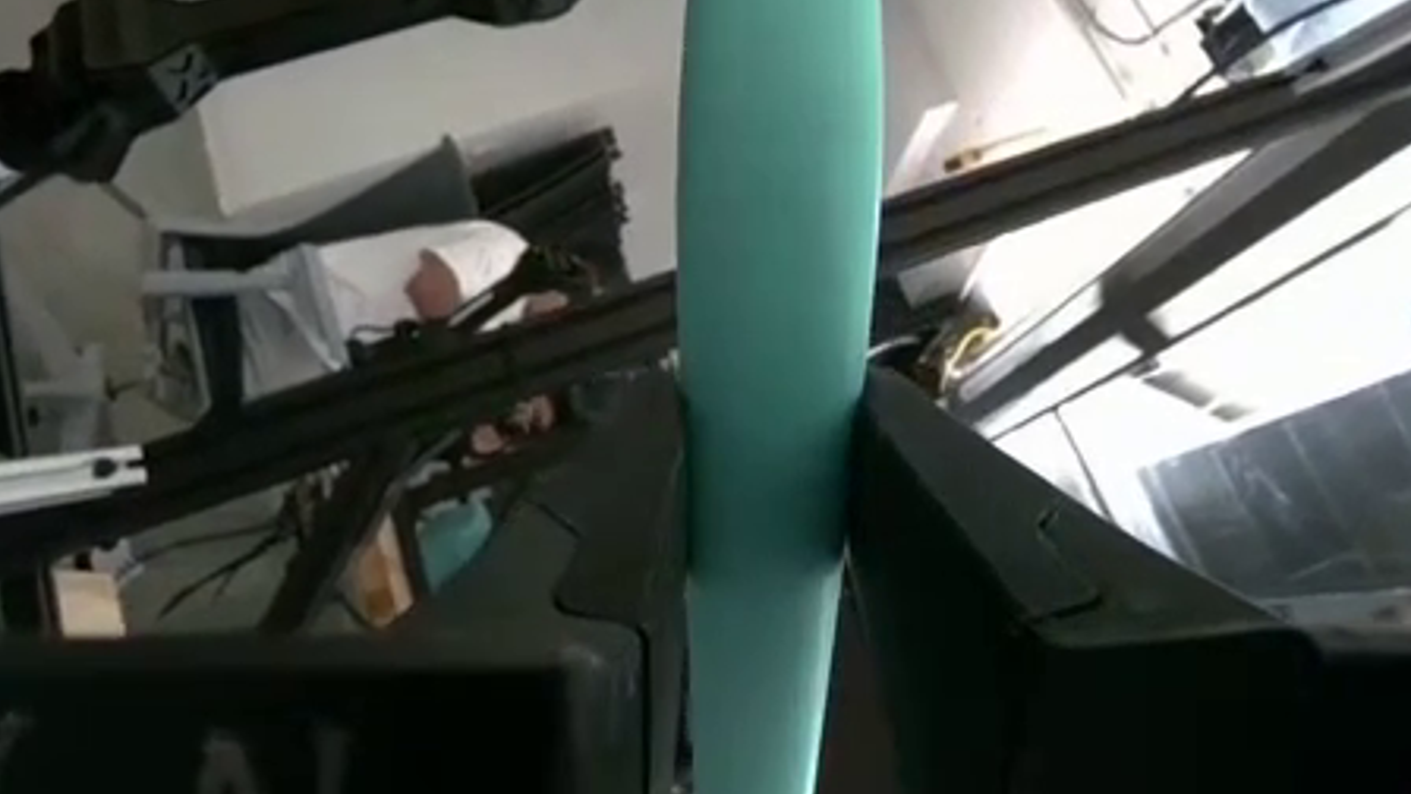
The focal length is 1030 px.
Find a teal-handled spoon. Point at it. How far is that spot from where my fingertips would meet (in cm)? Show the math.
Where the fingertips would meet: at (786, 424), depth: about 10.9 cm
Teal-handled spoon: at (776, 291), depth: about 9.0 cm
Forward = object depth - fingertip depth = 9.0 - 10.9 = -1.9 cm
Right of the fingertips: about -0.3 cm
Down from the fingertips: about -1.5 cm
Straight-line distance = sqrt(forward^2 + right^2 + down^2) = sqrt((-1.9)^2 + (-0.3)^2 + (-1.5)^2) = 2.4 cm
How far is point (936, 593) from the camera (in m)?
0.08
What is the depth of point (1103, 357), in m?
2.40
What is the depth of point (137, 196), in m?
3.48
